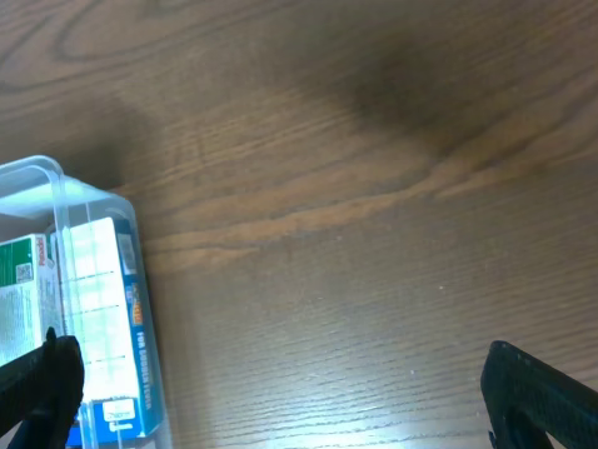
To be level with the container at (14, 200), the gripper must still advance 0.20 meters.
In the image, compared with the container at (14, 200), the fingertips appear lower.
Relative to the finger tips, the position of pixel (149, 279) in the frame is higher.
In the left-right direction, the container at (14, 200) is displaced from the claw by 0.19 meters left.
